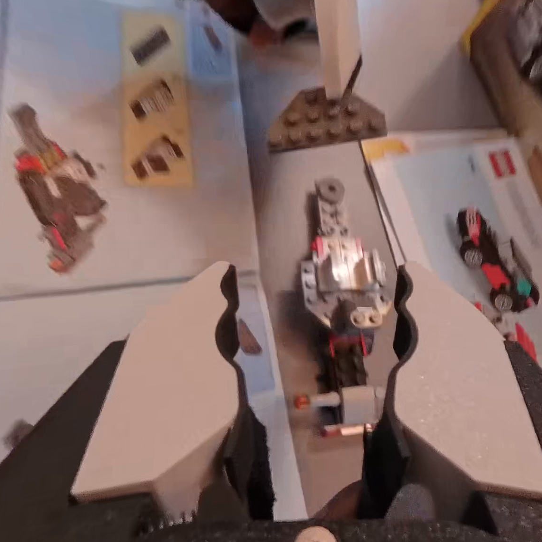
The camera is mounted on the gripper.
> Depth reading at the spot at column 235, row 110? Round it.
0.24 meters.
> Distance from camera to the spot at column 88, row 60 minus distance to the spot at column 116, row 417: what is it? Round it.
0.16 meters.
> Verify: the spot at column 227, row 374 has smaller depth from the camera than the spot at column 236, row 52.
Yes.
